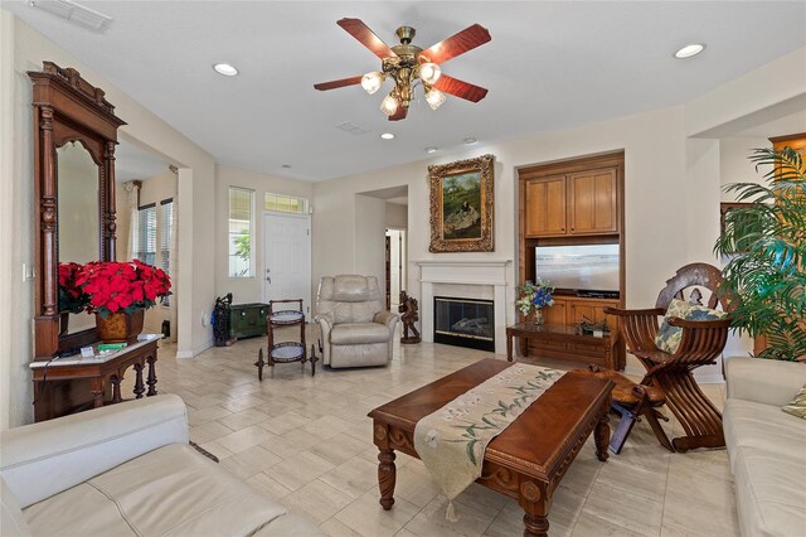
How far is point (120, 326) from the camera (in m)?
2.26
